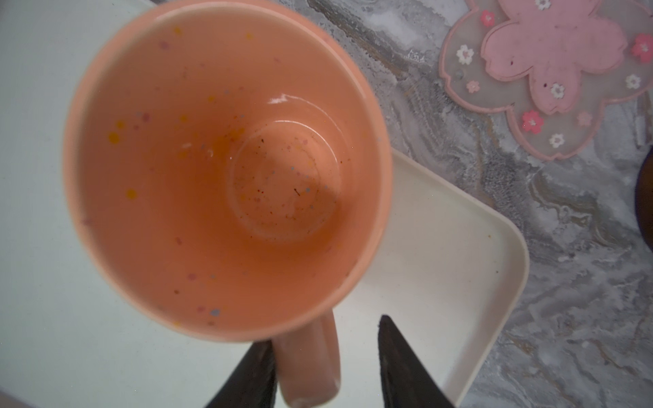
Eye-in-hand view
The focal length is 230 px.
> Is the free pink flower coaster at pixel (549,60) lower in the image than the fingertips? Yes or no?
no
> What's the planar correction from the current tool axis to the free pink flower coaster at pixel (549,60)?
right 155 millimetres and up 96 millimetres
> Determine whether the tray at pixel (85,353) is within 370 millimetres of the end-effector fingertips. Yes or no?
yes
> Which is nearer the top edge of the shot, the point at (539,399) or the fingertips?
the fingertips
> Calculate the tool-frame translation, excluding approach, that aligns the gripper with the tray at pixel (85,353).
left 166 millimetres and down 72 millimetres
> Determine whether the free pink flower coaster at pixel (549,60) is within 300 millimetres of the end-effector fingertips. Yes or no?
yes
